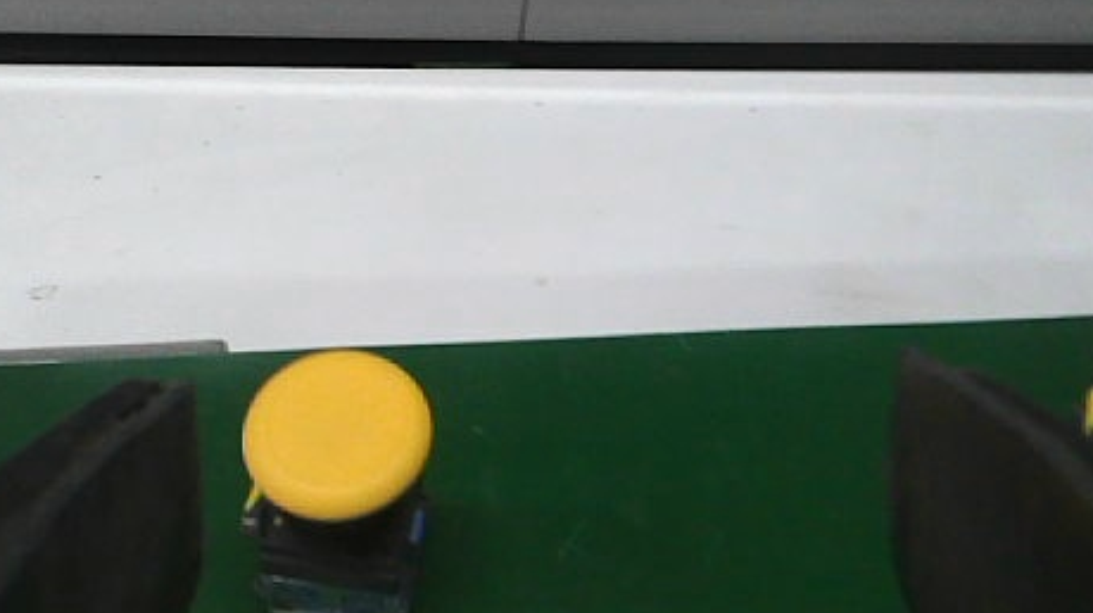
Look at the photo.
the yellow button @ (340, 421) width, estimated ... 37 millimetres
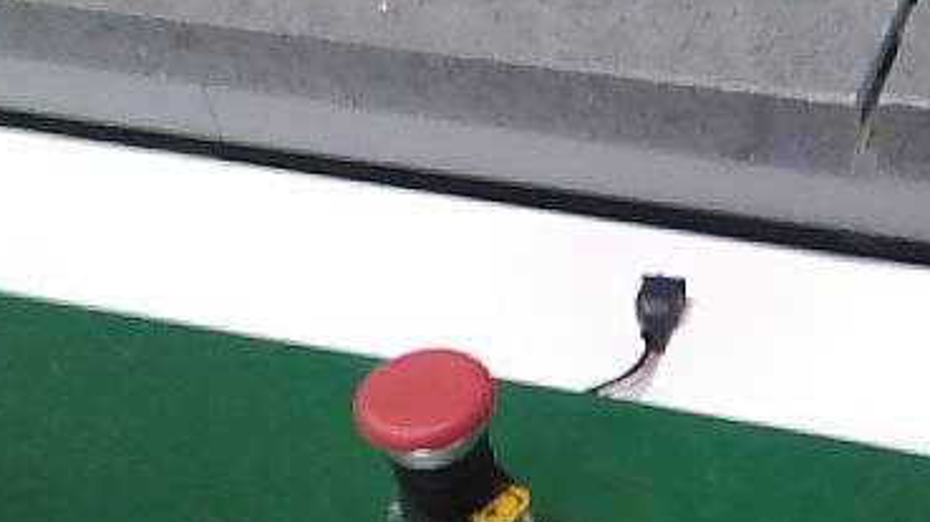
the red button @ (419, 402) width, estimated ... 36 millimetres
